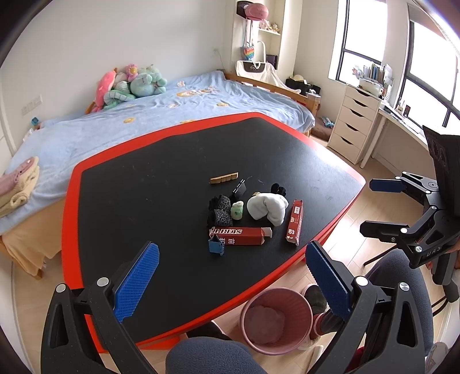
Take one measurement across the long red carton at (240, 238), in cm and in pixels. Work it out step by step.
True size ~ 2.7 cm
Edges: (240, 227), (240, 245)
Apparent size = 245 - 227 = 18 px
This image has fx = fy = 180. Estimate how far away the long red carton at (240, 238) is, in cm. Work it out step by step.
Distance from the camera = focal length * true size / apparent size = 180 * 2.7 / 18 = 27.0 cm
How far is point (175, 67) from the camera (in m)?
1.250
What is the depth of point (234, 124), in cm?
56.3
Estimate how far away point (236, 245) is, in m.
0.259
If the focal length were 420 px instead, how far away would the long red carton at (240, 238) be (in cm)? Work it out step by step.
Distance from the camera = focal length * true size / apparent size = 420 * 2.7 / 18 = 63.0 cm
